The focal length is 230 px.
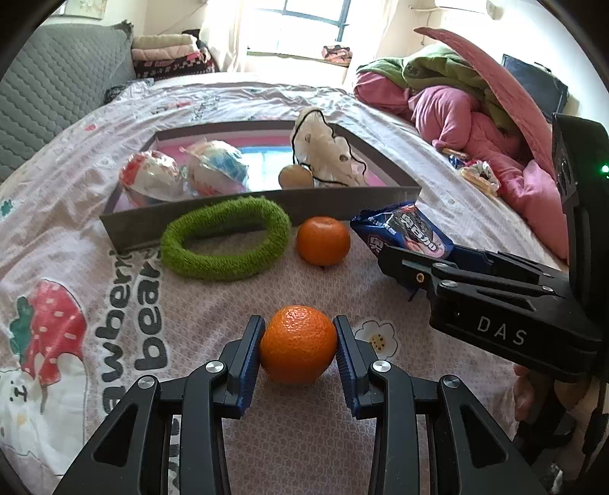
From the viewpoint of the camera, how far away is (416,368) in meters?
0.13

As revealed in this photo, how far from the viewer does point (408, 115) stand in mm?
729

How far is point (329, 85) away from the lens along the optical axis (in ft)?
2.70

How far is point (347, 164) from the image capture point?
192 millimetres

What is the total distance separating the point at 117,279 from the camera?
0.422 ft

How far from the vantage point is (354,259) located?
0.18 meters

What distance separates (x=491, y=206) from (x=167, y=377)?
0.48m

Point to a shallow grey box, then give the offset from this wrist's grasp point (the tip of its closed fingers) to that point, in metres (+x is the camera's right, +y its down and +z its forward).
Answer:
(330,201), offset (0.025, -0.085, 0.062)

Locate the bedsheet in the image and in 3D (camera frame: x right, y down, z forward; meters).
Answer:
[113, 288], at (-0.129, 0.019, 0.123)

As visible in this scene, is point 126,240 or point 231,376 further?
point 126,240

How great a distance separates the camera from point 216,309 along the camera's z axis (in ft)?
0.44

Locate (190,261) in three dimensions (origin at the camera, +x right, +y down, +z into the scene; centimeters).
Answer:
(-6.9, 0.0, 13.5)

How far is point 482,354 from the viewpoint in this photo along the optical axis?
0.436 feet

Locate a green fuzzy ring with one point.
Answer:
[223, 238]

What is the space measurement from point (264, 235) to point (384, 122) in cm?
54.9

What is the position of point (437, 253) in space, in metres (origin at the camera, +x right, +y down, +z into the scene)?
(0.094, -0.006, 0.142)

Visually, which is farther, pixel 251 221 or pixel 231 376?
pixel 251 221

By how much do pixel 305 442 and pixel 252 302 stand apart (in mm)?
87

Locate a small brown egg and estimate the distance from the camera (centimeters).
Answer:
(296,176), 20.1 centimeters

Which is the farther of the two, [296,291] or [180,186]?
[180,186]

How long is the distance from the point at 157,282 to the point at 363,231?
0.14m
